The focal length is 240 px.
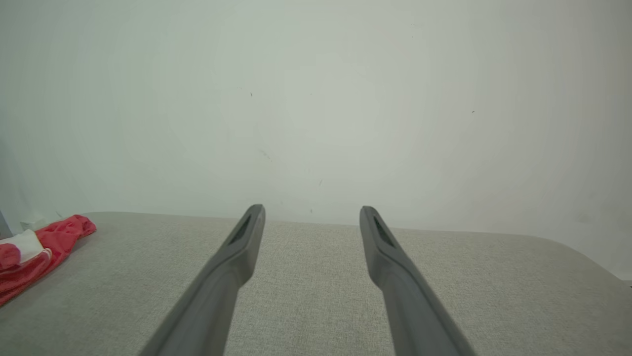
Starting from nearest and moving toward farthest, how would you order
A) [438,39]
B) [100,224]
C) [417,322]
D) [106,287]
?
[417,322]
[106,287]
[100,224]
[438,39]

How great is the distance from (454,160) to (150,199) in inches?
36.19

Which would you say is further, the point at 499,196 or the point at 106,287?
the point at 499,196

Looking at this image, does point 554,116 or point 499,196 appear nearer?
point 554,116

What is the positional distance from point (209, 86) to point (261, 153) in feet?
0.720

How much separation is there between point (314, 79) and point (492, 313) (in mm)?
550

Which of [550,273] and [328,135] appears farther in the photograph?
[328,135]

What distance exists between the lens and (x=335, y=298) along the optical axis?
268mm

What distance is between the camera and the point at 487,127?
564 mm

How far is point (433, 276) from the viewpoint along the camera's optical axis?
304 millimetres

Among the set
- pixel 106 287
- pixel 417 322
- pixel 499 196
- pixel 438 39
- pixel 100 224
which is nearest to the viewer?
pixel 417 322

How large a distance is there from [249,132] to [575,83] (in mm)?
778

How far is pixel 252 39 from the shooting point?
1.921 ft

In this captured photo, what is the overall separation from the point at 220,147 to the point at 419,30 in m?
0.577

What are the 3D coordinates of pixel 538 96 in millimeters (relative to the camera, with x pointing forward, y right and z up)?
(524, 509, 187)

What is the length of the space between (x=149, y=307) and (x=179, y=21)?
651 mm

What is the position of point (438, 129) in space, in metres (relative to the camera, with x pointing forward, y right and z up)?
(0.585, 0.306, 0.121)

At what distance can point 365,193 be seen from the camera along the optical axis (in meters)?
0.675

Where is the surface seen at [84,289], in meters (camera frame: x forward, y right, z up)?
(0.281, -0.274, -0.132)

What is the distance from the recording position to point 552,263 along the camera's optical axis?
337 mm

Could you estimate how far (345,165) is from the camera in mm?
656

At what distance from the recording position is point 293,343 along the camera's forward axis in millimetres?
220

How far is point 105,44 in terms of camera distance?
641 millimetres
